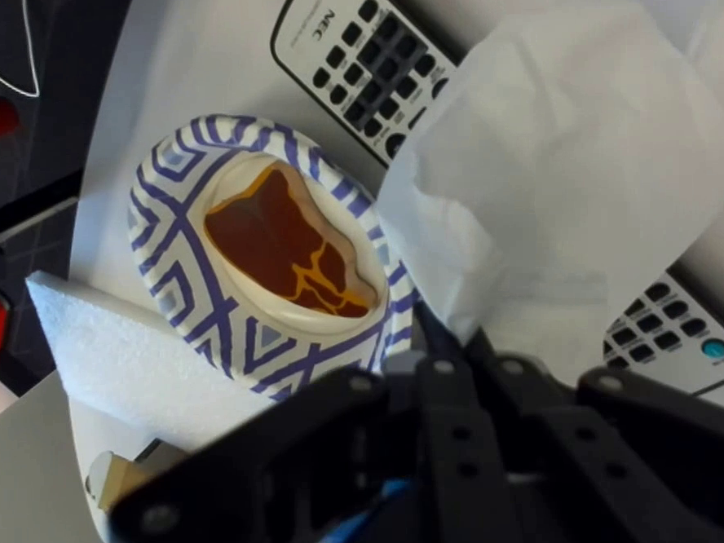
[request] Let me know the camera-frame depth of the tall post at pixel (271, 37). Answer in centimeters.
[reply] not in view
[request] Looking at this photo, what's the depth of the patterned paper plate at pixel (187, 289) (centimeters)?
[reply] about 30.5 centimeters
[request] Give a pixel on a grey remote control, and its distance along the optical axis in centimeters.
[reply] (368, 69), 21.0 centimeters
